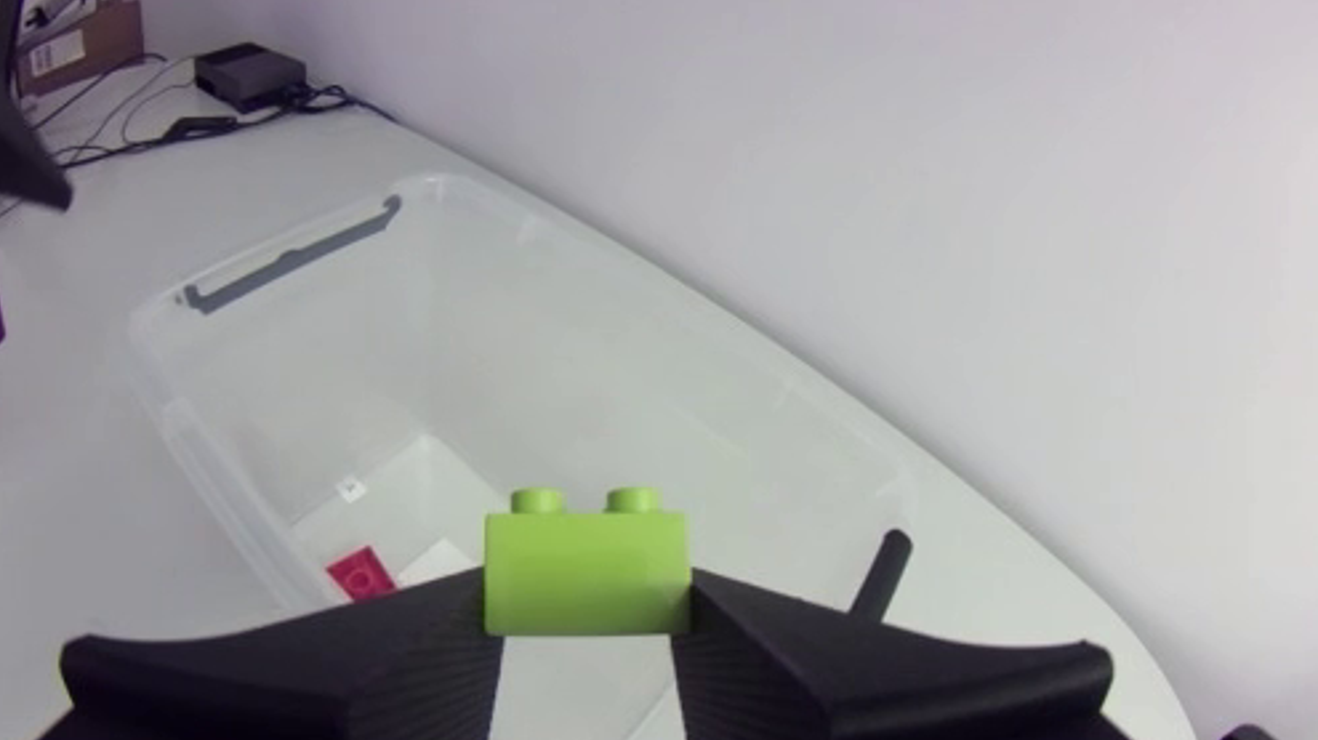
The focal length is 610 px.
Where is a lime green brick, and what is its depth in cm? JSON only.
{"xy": [587, 562], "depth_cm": 8.7}
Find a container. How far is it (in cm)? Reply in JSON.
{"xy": [275, 264], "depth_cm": 24.2}
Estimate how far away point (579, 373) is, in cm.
29.5
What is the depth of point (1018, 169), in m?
0.338
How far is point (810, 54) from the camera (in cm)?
39.3
